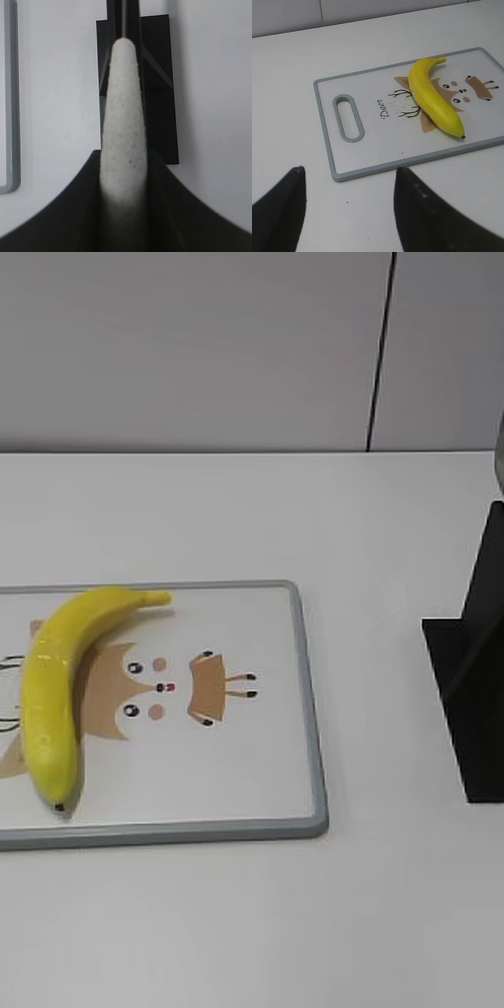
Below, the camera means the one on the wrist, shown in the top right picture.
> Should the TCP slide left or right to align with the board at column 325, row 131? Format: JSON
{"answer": "left"}
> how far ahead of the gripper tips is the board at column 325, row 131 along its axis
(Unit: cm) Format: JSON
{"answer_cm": 29.3}
